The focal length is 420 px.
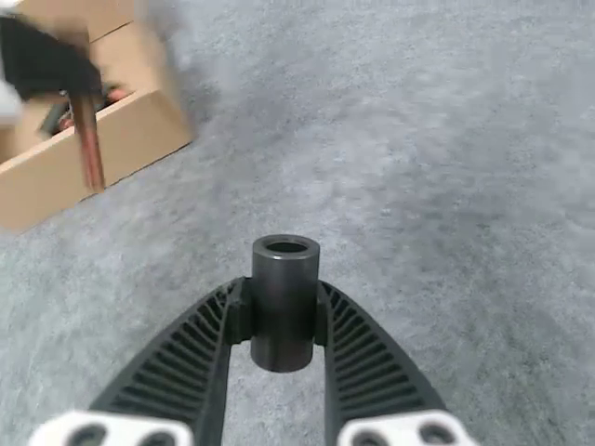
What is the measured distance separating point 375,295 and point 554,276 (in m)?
0.11

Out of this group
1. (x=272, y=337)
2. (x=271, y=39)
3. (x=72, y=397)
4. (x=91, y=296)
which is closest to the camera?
(x=272, y=337)

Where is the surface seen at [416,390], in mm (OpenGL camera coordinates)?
(23, -34, -87)

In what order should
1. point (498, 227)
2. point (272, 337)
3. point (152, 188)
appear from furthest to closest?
point (152, 188) > point (498, 227) > point (272, 337)

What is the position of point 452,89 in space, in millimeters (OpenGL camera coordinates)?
(110, 101, -316)

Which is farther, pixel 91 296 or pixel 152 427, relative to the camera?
pixel 91 296

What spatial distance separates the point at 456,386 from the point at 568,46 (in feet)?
0.84

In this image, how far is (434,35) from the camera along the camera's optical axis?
33.9 centimetres

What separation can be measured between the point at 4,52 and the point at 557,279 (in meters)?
0.28

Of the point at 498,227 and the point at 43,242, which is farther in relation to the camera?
the point at 43,242

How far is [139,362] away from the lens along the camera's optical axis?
90mm

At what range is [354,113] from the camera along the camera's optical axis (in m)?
0.33

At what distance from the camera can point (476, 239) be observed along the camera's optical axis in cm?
27.2

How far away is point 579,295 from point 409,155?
138mm

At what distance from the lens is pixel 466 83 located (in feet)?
1.03

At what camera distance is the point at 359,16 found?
366 millimetres

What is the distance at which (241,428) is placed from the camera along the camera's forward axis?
0.27m

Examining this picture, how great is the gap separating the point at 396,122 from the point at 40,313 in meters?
0.32

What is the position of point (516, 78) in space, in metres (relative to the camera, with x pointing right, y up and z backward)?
(0.153, 0.106, -0.307)

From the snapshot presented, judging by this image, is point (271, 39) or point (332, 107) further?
point (271, 39)

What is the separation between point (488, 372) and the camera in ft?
0.80

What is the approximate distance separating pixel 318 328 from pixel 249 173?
0.23m

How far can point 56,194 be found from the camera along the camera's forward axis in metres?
0.35
